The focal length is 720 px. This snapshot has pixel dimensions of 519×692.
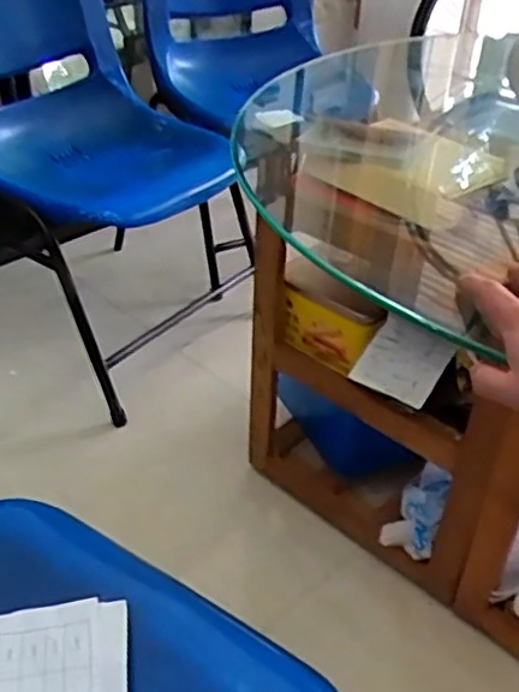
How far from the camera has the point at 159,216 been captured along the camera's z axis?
4.176ft

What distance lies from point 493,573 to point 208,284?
101.8cm

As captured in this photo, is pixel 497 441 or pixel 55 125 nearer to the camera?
pixel 497 441

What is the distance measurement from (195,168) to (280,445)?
0.541 metres

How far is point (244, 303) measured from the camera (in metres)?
1.675

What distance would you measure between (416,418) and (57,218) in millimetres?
682

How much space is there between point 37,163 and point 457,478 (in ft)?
3.038

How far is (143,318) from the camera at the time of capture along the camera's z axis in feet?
5.385

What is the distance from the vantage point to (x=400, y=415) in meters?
0.960

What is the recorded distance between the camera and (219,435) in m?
1.380

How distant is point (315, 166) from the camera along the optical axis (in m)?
0.935

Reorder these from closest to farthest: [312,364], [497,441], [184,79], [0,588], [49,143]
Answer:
[0,588], [497,441], [312,364], [49,143], [184,79]

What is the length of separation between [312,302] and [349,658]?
1.654ft

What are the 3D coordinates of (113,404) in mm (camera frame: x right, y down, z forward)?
(-273, 109, 1341)

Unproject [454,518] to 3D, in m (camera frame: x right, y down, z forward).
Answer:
(0.253, 0.224, 0.953)

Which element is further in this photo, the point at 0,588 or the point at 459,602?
the point at 459,602

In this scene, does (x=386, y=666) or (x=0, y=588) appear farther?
(x=386, y=666)

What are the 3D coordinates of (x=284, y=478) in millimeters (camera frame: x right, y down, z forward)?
(42, 229, 1255)

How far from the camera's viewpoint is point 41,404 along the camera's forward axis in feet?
4.509

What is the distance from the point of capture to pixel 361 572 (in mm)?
1108

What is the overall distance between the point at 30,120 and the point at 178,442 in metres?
0.673

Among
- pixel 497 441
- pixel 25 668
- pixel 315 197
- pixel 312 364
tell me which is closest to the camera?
pixel 25 668

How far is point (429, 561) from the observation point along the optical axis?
1.038 meters
